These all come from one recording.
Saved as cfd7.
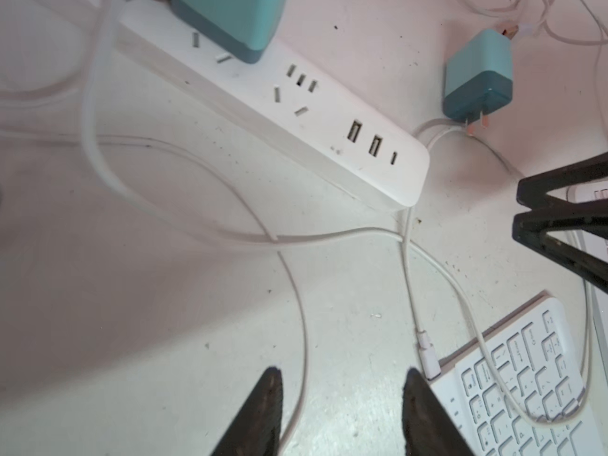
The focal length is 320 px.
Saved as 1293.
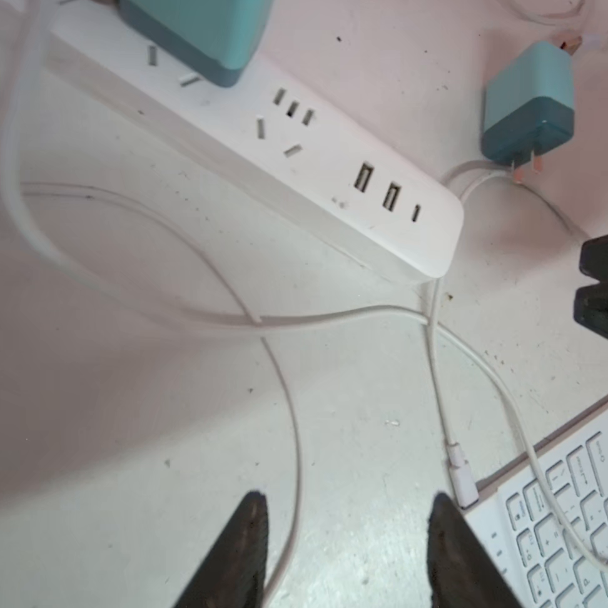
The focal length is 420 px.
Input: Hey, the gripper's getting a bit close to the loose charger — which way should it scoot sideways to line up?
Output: Right
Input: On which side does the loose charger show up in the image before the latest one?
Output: Right
